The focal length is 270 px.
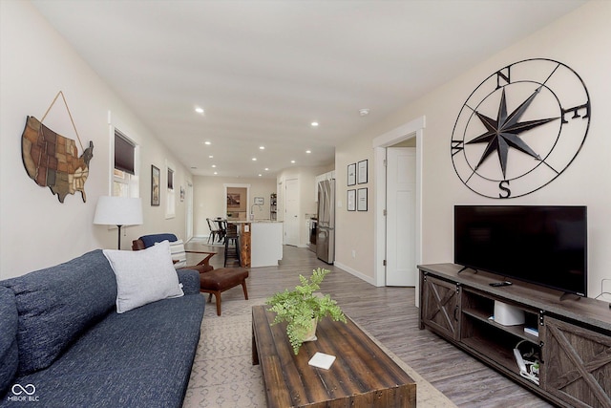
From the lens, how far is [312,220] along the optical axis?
744 centimetres

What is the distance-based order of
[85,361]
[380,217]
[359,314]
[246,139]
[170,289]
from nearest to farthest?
[85,361], [170,289], [359,314], [380,217], [246,139]

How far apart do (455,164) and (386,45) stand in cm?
136

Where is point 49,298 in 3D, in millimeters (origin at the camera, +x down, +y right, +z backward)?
(455, -1234, -1322)

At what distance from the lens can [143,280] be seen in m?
2.05

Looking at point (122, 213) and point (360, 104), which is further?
point (360, 104)

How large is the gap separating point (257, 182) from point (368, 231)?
7.94m

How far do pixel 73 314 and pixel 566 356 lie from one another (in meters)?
2.69

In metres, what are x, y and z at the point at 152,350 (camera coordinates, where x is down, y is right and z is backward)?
(0.75, -0.79, -1.42)

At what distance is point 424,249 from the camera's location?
322cm

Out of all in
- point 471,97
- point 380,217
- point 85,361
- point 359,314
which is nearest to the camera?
point 85,361

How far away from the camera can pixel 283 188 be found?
31.0 ft

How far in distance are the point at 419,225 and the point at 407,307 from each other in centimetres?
100

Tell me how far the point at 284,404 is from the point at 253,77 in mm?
2685

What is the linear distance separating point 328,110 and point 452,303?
2.65 metres

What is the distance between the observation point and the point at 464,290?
2.22 m

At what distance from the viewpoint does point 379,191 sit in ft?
13.9

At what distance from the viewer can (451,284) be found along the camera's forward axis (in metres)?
2.33

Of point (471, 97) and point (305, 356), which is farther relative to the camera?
point (471, 97)

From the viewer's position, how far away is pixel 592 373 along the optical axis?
1.43m

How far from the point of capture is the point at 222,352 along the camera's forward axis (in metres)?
2.27

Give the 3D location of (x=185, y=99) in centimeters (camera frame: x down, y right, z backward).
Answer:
(-125, -143, -329)

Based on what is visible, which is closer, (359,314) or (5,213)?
(5,213)
